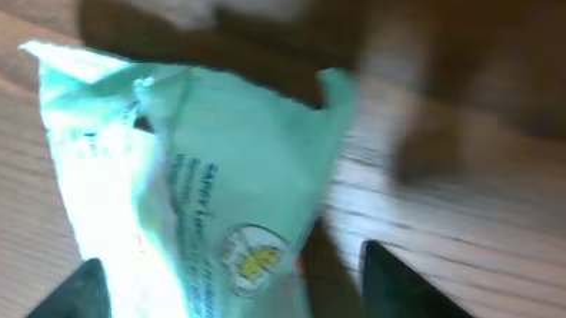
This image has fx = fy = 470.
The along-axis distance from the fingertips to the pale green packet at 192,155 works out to one centimetre.
